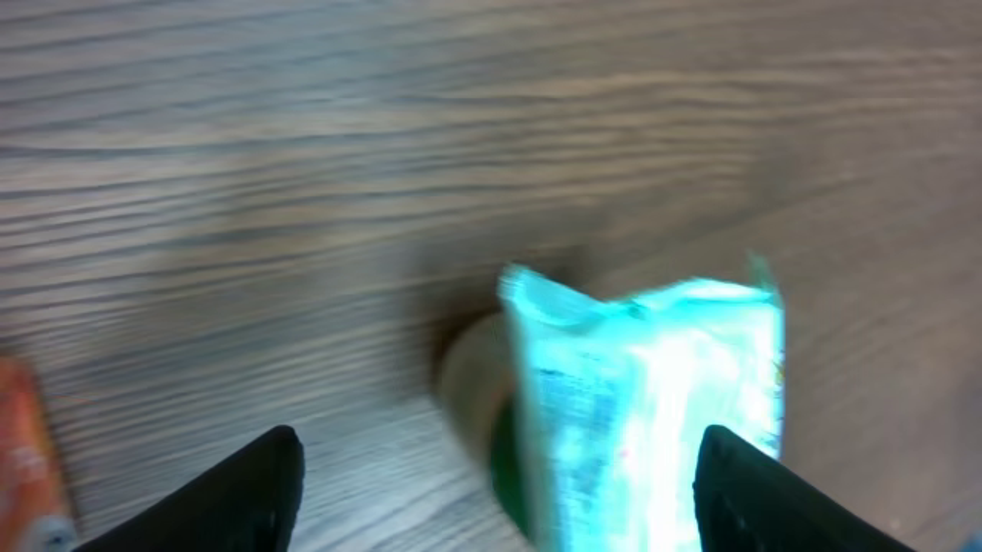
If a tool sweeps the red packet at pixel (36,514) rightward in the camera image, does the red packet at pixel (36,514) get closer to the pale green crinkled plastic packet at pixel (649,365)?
Yes.

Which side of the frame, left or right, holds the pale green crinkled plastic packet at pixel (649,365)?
Right.

